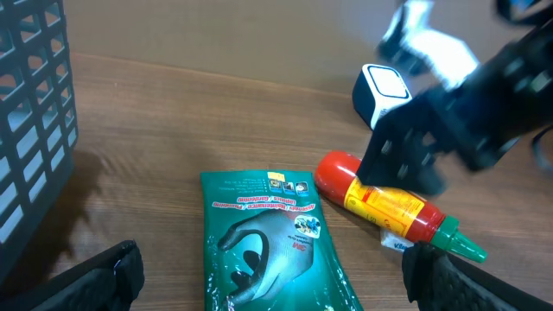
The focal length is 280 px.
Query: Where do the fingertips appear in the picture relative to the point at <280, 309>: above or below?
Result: Above
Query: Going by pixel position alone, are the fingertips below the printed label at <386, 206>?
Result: Yes
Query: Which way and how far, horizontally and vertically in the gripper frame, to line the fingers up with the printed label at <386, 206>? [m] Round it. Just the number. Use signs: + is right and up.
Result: (0.11, -0.10)
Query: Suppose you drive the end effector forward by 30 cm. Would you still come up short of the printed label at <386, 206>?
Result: No
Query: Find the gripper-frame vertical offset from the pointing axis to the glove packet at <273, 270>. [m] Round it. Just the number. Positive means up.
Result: -0.12
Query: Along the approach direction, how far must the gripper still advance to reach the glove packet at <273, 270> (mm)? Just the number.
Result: 104
